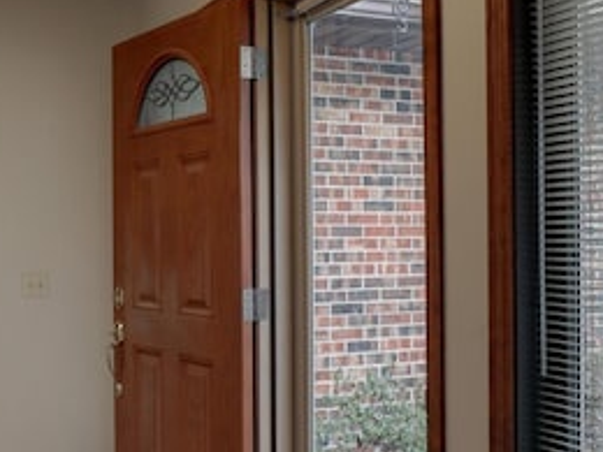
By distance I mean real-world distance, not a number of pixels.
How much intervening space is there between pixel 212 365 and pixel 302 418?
13.9 inches

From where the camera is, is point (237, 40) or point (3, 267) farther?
point (3, 267)

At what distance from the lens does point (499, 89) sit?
1.90 meters

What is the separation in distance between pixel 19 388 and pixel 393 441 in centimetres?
194

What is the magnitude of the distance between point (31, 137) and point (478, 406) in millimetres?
2953

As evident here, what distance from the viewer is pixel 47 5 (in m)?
4.35

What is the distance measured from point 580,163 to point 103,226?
3.07 metres

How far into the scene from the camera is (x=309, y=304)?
3083mm

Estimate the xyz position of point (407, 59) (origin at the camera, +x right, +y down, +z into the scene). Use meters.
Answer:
(0.35, -0.56, 3.16)

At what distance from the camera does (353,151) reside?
3.19m

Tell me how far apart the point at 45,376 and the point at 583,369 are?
3097mm

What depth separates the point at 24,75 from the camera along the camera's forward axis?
4279mm

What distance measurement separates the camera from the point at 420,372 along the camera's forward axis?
323cm

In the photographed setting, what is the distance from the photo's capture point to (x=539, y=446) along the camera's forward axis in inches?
73.3

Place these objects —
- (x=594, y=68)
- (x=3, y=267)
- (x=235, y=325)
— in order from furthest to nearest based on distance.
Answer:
(x=3, y=267), (x=235, y=325), (x=594, y=68)

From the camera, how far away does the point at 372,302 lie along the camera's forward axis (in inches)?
126

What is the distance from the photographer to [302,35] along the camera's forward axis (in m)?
3.08

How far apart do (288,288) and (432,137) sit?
1.06 metres

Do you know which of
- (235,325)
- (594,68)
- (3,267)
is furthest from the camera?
(3,267)

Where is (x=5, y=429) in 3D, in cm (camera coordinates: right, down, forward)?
(-137, 95, 419)

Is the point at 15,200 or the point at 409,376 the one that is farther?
the point at 15,200

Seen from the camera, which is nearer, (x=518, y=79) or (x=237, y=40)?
(x=518, y=79)

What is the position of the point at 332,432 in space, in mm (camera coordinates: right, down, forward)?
(106, 709, 3144)
